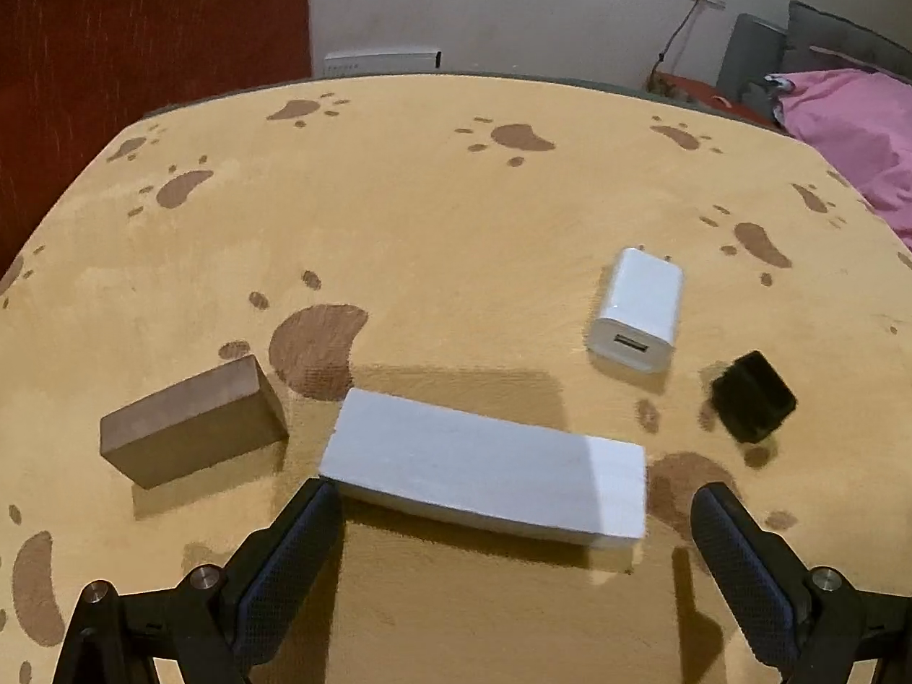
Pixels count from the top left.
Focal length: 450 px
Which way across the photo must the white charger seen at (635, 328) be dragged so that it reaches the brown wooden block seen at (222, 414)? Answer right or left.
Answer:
left
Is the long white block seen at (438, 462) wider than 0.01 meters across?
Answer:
yes
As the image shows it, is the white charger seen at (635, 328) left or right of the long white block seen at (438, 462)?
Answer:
right
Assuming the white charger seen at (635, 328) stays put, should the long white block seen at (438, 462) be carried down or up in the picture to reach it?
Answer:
up
